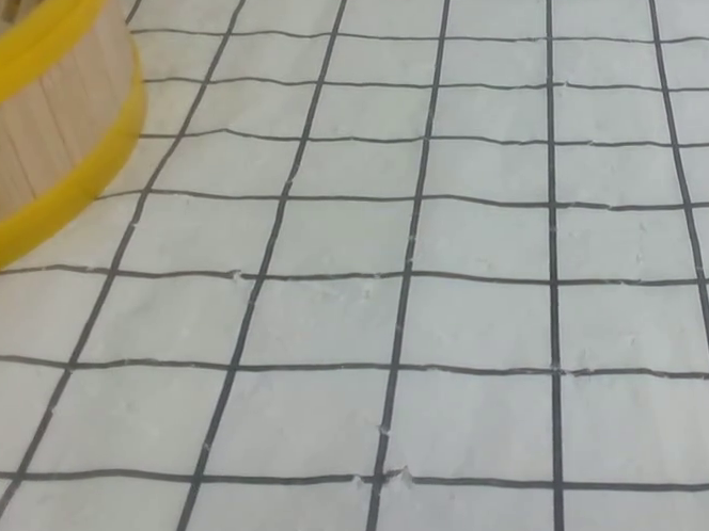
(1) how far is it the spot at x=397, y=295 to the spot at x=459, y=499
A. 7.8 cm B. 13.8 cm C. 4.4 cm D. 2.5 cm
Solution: A
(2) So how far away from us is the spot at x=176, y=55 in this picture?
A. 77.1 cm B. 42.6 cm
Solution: B
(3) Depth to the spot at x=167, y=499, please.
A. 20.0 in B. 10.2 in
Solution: B
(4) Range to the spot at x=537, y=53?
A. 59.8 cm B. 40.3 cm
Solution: B
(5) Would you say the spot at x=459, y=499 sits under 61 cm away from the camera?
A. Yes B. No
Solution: A
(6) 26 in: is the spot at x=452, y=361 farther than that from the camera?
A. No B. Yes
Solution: A
